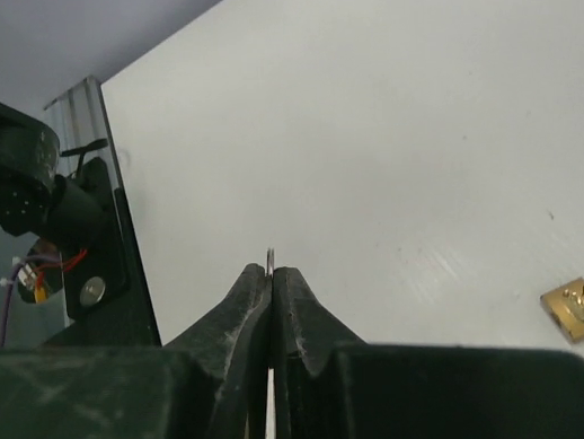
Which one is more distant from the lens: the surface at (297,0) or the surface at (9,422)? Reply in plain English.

Looks like the surface at (297,0).

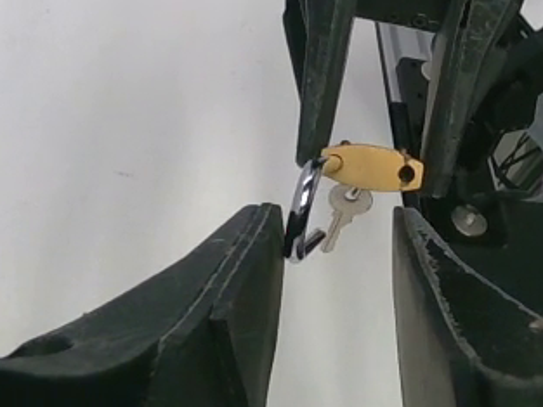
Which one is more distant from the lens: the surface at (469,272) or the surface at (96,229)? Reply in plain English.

Looks like the surface at (96,229).

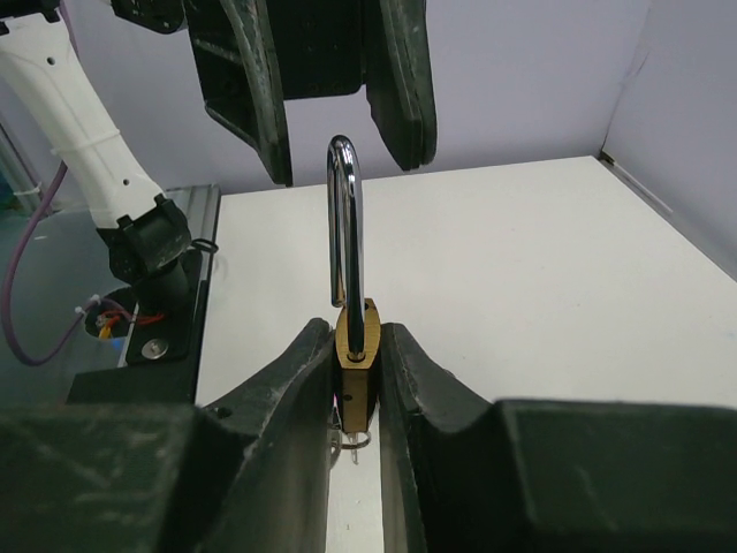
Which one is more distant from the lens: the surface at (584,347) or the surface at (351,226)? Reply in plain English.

Looks like the surface at (584,347).

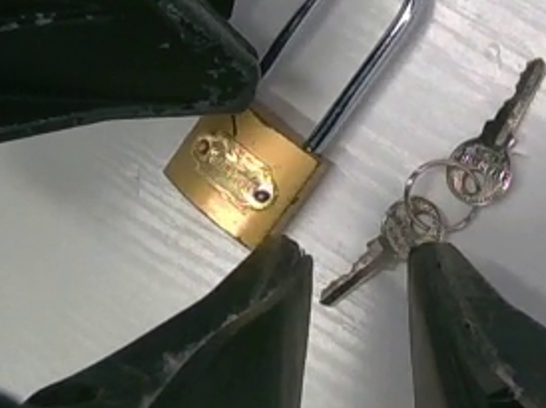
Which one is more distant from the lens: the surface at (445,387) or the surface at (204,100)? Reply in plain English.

Looks like the surface at (204,100).

